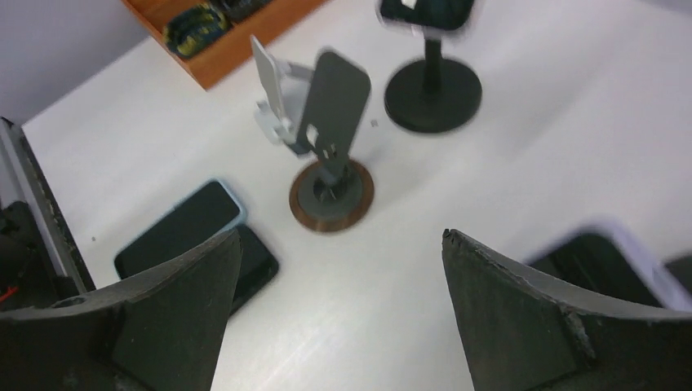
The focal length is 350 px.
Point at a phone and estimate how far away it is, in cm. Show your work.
Pixel: (210, 212)
Opposite edges: (115, 259), (236, 196)
Size in the image = sqrt((236 - 115)**2 + (259 - 196)**2) = 136 px
Real size ~ 15.1 cm
Depth = focal length * real size / size in the image = 350 * 15.1 / 136 = 38.9 cm
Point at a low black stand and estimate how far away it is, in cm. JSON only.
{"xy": [433, 93], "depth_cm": 40.4}
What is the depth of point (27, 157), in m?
0.517
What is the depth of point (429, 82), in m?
0.394
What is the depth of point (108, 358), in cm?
6.6
